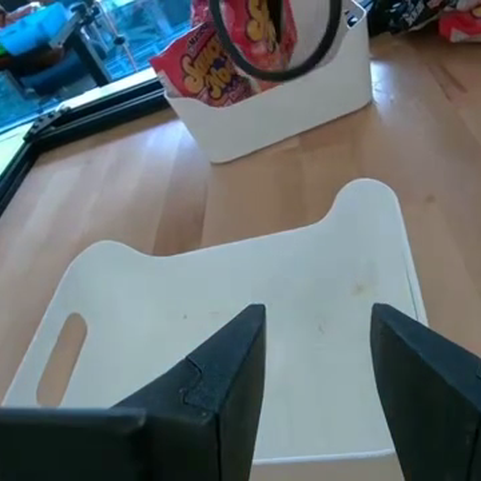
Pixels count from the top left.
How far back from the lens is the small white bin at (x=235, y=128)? 16.4 inches
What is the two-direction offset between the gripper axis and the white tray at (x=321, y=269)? right by 0.7 inches, down by 2.0 inches
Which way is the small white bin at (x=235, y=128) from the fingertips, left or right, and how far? left by 2.0 inches
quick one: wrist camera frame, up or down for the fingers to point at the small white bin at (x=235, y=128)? up
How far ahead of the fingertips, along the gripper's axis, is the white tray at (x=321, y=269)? 6.0 inches
